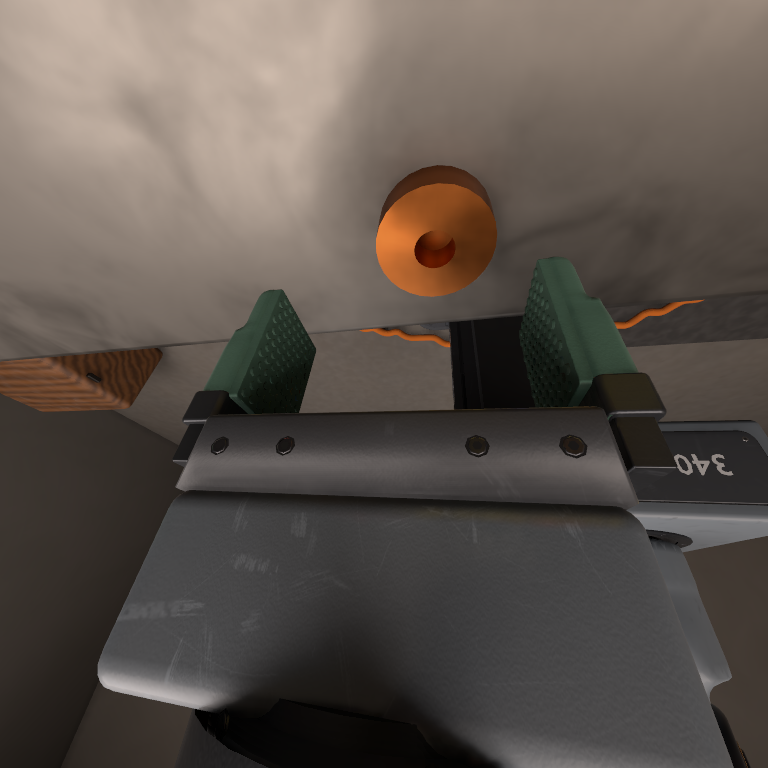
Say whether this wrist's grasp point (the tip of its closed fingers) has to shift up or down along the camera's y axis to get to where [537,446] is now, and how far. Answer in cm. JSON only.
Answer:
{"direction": "down", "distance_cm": 4.2}

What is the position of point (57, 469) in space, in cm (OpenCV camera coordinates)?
(-206.0, 53.9, 190.0)

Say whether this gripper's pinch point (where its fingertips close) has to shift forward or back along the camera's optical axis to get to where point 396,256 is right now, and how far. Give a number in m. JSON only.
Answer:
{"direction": "forward", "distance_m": 0.025}

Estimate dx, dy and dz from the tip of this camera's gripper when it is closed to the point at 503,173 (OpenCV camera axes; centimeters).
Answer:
(4.4, -6.4, 0.7)

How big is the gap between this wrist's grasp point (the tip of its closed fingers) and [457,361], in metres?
0.588

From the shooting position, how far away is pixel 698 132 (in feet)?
0.388

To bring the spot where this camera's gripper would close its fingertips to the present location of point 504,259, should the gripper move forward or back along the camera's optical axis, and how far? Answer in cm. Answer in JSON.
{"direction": "forward", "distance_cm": 4.1}

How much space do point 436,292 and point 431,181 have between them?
0.181 feet

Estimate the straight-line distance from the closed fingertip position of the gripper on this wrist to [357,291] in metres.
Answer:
0.078

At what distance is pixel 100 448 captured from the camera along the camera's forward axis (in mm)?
2139

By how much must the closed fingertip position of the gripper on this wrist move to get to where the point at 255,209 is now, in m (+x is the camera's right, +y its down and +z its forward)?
(-0.076, -0.061, 0.029)

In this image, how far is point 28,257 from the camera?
0.634ft

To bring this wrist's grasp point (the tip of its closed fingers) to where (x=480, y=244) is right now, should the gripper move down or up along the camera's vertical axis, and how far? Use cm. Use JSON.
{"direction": "up", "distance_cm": 3.6}

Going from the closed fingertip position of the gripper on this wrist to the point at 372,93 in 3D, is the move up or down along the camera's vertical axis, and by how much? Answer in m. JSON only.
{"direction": "up", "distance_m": 0.082}

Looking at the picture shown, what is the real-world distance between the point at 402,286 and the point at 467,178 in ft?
0.187

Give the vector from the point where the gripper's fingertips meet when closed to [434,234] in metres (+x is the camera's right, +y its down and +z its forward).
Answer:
(0.017, -0.048, 0.029)

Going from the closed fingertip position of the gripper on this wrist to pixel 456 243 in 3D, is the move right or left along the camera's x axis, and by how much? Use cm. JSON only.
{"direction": "right", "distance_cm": 2.5}

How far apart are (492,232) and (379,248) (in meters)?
0.053

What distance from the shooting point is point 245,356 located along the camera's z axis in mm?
102

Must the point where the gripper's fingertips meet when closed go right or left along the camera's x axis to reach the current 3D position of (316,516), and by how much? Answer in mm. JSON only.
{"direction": "left", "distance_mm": 22}
